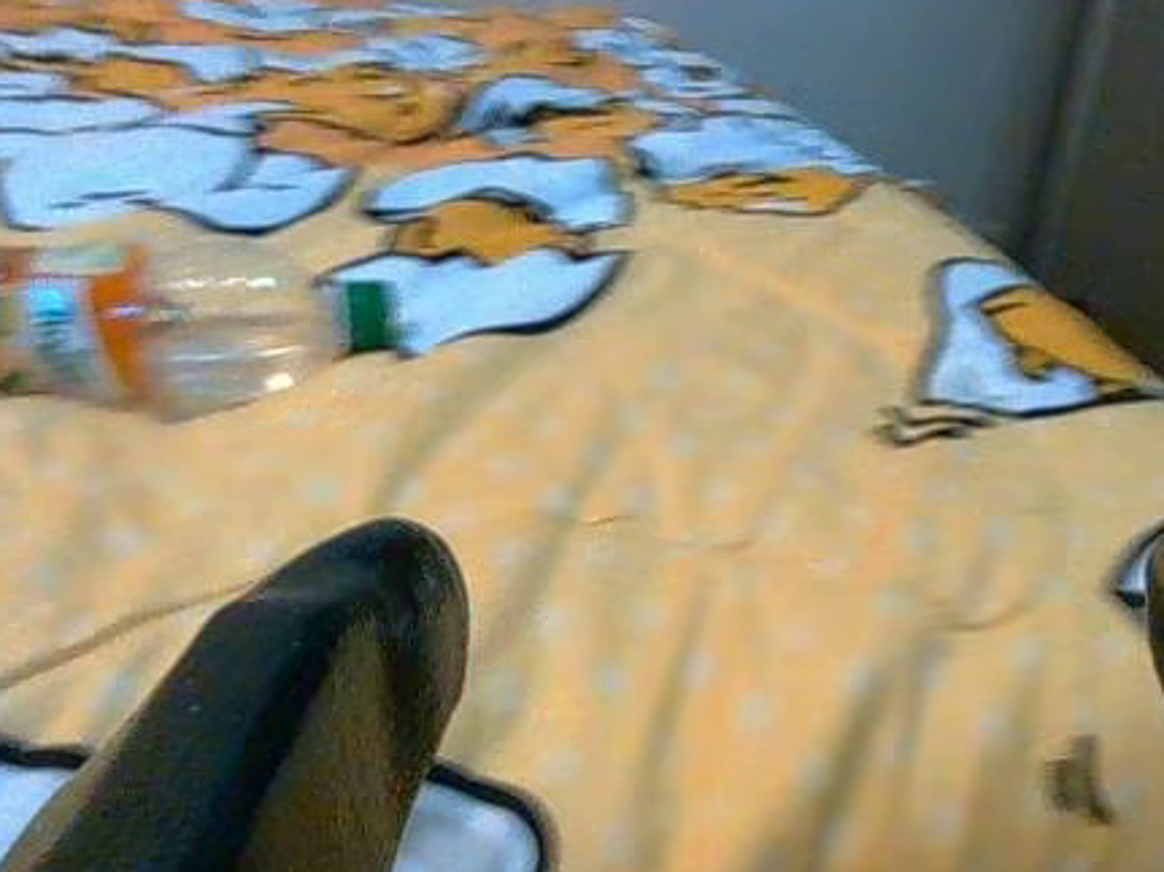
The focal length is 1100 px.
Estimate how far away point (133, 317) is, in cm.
38.6
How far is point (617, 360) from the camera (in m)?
0.439
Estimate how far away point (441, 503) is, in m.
0.348
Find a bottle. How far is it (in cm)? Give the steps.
Pixel: (209, 325)
Edges: (124, 403), (125, 244)
Size in the image = sqrt((125 - 124)**2 + (403 - 244)**2) = 159 px
Physical size ~ 5.8 cm
Distance from the camera = focal length * physical size / size in the image = 1100 * 5.8 / 159 = 40.1 cm
